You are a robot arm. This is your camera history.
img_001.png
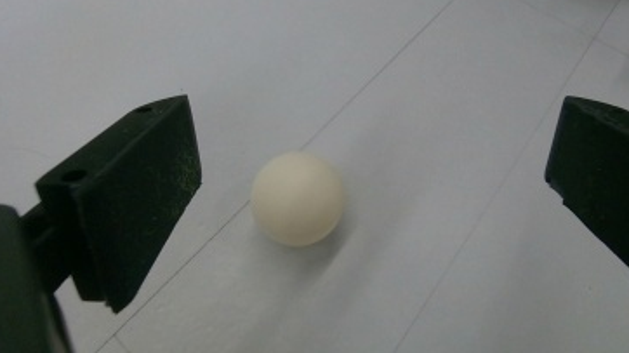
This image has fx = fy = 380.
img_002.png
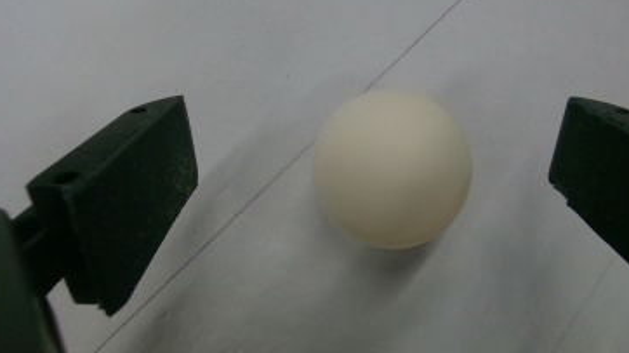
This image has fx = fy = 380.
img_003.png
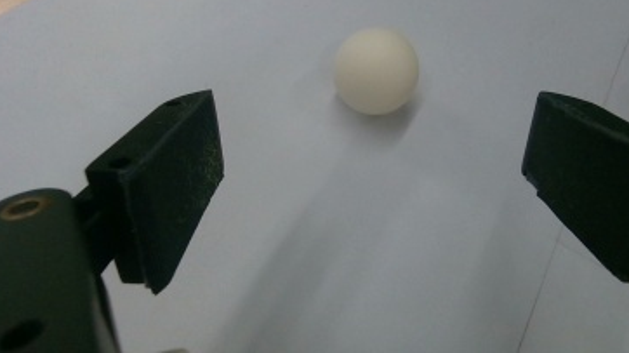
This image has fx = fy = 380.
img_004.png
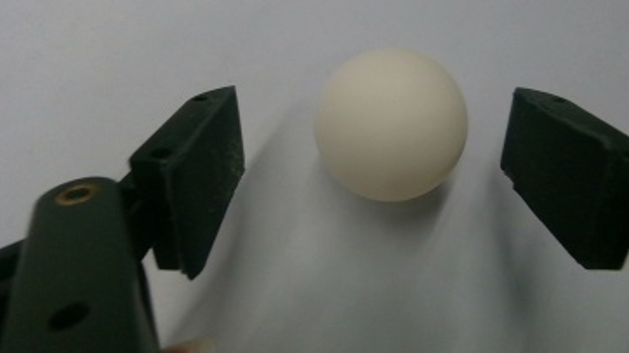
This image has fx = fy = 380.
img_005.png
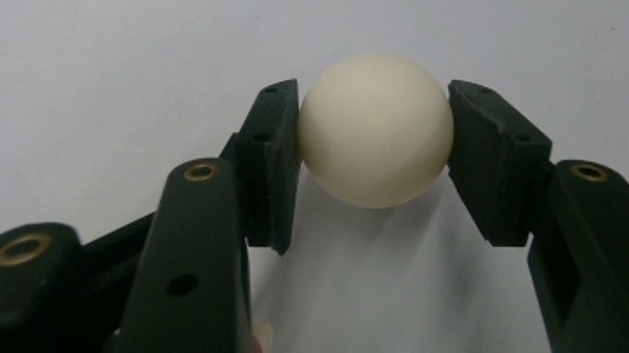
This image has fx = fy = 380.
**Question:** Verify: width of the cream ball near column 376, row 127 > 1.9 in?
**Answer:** No

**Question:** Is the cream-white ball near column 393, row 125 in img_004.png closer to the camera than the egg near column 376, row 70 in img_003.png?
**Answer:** Yes

